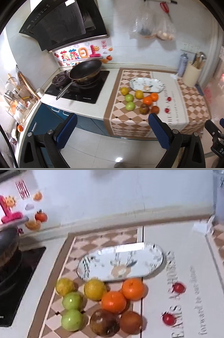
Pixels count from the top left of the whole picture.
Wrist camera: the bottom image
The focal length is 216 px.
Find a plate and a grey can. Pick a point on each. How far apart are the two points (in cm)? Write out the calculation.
Plate: at (120, 263), depth: about 69.5 cm
Grey can: at (222, 192), depth: about 67.1 cm
Offset in the image plane: about 43.8 cm
Depth offset = 69.5 - 67.1 = 2.4 cm
Straight-line distance = sqrt(offset in the image plane^2 + depth offset^2) = sqrt(43.8^2 + 2.4^2) = 43.9 cm
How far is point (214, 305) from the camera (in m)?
0.531
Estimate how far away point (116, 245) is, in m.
0.781
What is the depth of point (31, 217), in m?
0.839
